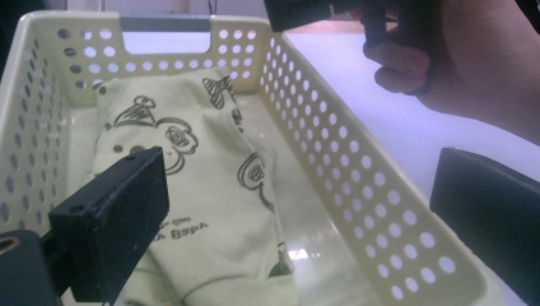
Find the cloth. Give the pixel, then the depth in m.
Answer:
(210, 191), 0.200 m

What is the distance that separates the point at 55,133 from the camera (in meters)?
0.209

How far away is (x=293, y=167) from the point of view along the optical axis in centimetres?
26.8

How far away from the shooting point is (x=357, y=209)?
20.9cm

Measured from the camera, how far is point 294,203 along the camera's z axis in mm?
242

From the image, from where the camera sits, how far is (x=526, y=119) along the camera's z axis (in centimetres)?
18.3

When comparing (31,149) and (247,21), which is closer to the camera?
(31,149)

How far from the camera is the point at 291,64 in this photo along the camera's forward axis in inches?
10.39

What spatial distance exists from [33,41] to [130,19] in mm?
72

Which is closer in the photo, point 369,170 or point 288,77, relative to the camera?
point 369,170

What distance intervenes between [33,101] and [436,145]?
39.1 centimetres

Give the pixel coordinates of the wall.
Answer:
[355, 191]

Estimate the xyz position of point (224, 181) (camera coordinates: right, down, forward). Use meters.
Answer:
(-0.034, 0.021, 0.208)

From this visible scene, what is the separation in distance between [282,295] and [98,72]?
0.246 meters

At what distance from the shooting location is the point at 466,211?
0.080 metres

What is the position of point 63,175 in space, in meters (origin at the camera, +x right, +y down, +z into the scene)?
(-0.157, 0.017, 0.208)

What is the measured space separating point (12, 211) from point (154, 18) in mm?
186

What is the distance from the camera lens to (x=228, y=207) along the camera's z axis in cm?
19.3

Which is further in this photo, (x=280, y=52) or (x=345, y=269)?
(x=280, y=52)
